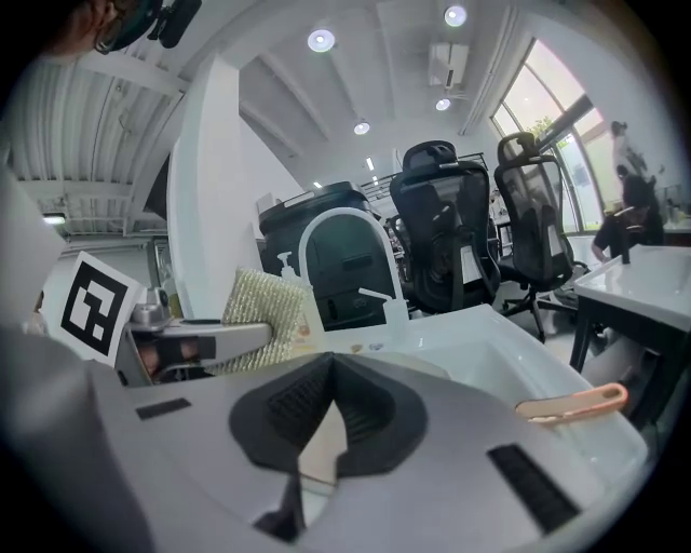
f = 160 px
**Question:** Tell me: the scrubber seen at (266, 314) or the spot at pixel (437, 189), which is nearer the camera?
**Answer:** The scrubber seen at (266, 314) is closest.

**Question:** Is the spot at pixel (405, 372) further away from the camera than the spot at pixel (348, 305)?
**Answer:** No

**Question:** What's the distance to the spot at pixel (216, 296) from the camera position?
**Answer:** Around 16.9 inches.

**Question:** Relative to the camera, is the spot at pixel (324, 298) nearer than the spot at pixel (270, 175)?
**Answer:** Yes

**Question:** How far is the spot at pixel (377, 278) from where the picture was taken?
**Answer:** The camera is 25.2 inches from the spot at pixel (377, 278).

